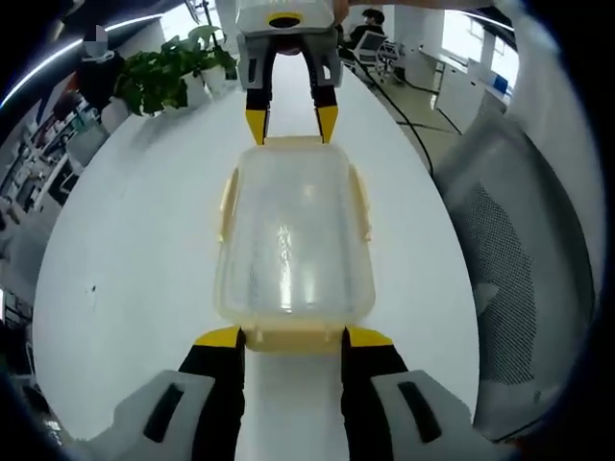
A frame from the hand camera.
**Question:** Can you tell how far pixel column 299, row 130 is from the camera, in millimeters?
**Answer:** 354 millimeters

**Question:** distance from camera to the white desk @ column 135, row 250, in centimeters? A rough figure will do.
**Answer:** 25 centimeters

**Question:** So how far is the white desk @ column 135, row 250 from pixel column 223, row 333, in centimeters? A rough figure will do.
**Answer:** 28 centimeters

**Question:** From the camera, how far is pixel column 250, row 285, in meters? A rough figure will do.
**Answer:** 0.18 meters

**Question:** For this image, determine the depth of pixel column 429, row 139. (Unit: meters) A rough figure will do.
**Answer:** 1.61 meters

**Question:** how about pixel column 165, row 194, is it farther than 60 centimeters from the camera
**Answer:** No

